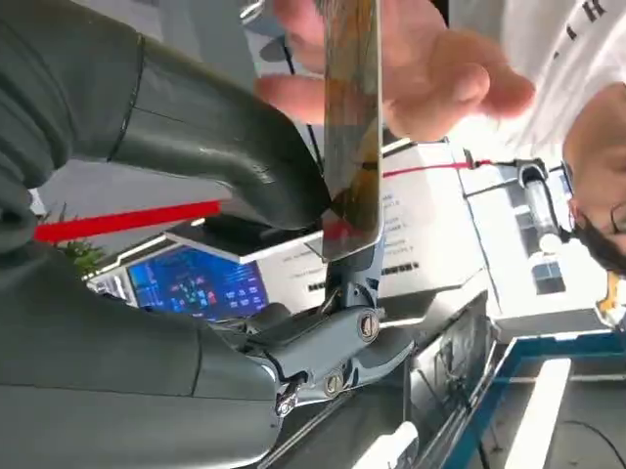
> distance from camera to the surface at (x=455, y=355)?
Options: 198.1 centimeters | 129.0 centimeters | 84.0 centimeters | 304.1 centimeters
304.1 centimeters
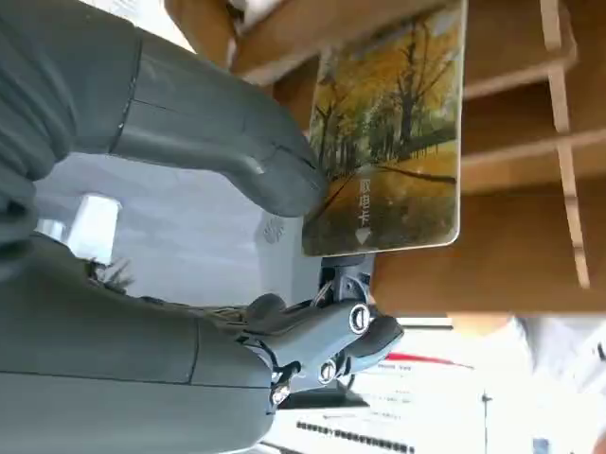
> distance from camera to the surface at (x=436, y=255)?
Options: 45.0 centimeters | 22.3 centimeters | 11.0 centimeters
22.3 centimeters
